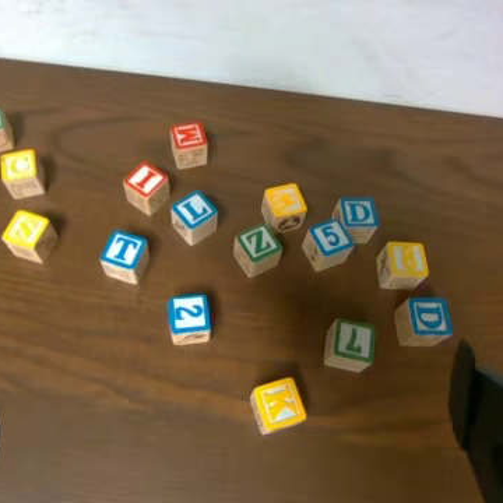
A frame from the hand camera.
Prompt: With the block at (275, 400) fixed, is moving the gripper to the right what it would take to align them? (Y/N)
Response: Y.

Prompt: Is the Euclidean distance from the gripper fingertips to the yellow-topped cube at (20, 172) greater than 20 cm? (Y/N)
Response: Y.

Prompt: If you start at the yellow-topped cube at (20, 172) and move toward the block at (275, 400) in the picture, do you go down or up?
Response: down

